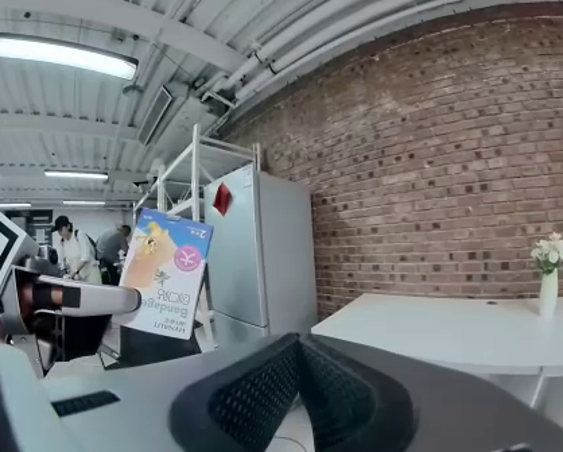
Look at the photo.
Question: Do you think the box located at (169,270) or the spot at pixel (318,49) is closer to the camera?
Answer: the box located at (169,270)

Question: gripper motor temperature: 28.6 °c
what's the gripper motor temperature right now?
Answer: 28.6 °c

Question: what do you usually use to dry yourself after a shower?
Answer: a towel

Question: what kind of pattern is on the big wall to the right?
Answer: it's a brick pattern of reddish-brown bricks with some darker ones scattered around.

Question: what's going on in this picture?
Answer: a gripper is in a workshop-like room with a fridge, a white table, a brick wall and a bandage box held up by another robotic gripper, with people in the background.

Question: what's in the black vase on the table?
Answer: the vase is white, and it holds pale flowers

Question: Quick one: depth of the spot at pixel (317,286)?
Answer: 1.48m

